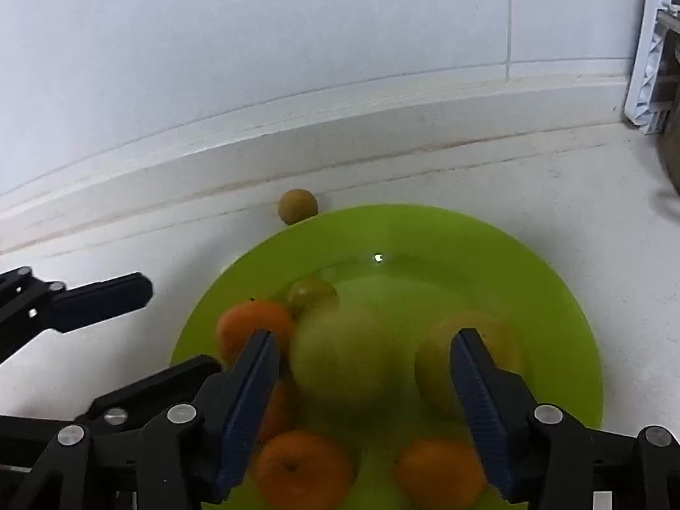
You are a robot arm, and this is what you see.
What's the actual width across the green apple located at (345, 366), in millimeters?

48

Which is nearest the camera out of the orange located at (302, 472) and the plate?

orange

